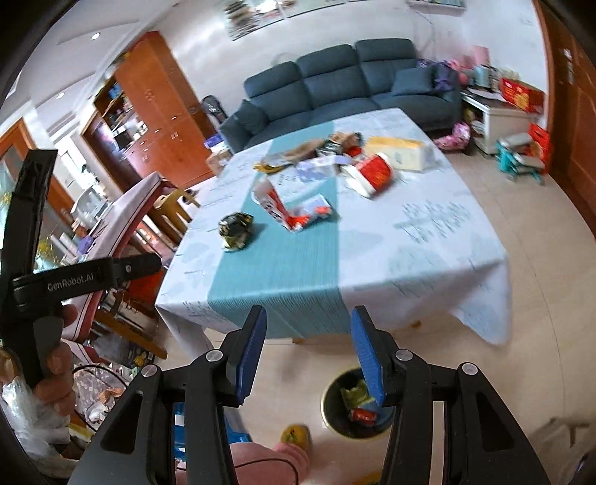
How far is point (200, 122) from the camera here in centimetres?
215.8

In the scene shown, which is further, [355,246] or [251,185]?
[251,185]

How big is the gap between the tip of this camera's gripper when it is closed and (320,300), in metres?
0.189

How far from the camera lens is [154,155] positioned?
7.579ft

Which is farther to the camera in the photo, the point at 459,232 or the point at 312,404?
the point at 312,404

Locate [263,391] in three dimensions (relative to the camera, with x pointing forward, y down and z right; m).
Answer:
(0.861, 0.603, -0.194)

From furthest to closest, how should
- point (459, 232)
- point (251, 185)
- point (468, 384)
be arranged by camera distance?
point (251, 185)
point (459, 232)
point (468, 384)

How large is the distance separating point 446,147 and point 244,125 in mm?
1723

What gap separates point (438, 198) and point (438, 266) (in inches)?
5.42

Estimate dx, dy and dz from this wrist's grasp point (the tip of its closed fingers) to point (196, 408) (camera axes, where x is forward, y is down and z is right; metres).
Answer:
(-0.071, 0.017, -0.040)

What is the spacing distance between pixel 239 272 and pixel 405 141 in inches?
15.34

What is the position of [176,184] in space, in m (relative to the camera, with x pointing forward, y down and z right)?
(2.720, -0.969, -1.841)

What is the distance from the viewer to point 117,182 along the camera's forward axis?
278.7cm

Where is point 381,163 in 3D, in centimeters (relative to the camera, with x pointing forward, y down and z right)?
(37.6, -16.3, 13.4)

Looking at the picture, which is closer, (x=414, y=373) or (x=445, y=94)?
(x=414, y=373)

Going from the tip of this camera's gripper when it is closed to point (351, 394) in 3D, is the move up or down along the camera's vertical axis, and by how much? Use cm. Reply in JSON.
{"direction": "down", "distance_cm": 44.5}

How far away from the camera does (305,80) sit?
5.946 ft

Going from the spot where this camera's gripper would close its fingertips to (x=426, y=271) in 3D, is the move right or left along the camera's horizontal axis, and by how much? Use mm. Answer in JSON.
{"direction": "right", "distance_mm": 151}

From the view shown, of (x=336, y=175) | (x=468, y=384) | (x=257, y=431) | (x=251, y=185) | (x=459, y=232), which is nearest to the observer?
(x=468, y=384)

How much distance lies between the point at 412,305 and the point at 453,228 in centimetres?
12.9

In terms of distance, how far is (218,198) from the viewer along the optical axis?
58.9cm

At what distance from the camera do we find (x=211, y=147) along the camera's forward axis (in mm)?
2273

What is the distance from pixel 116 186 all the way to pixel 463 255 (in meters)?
4.478

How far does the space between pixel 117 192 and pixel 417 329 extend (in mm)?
4462

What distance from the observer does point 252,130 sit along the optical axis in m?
1.878

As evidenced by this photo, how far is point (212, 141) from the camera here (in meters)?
2.235

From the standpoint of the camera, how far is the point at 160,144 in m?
2.204
